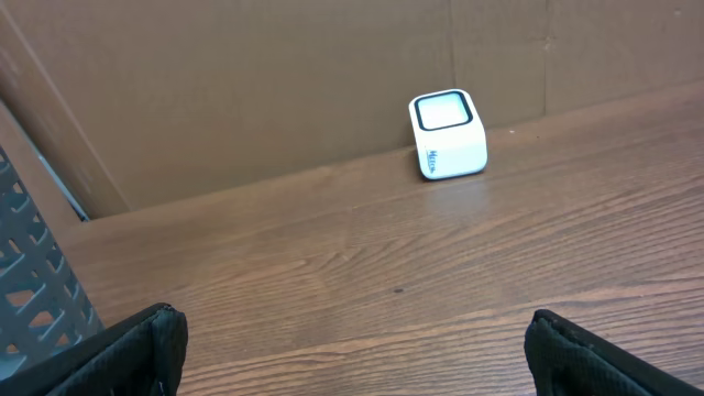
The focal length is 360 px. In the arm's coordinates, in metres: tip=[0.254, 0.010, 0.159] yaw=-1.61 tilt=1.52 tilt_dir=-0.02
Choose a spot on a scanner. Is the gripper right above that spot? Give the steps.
Scanner: at (448, 134)
Where the gripper would land: below the image
Error right in the image ~ 0.103 m
Error up in the image ~ 0.385 m
Image right, in the arm's axes = (cos(yaw), sin(yaw)) = (cos(-1.61), sin(-1.61)) = (-0.039, -0.999)
Image up, in the arm's axes = (-sin(yaw), cos(yaw)) = (0.999, -0.039)
Move = error right * image right + error up * image up = 0.103 * (-0.039, -0.999) + 0.385 * (0.999, -0.039) = (0.381, -0.118) m
Target = tip + move = (0.254, 0.010) + (0.381, -0.118) = (0.635, -0.108) m
Distance to move = sqrt(0.381**2 + (-0.118)**2) = 0.399 m
Lined up (within 0.02 m)? 0.399 >= 0.02, so no
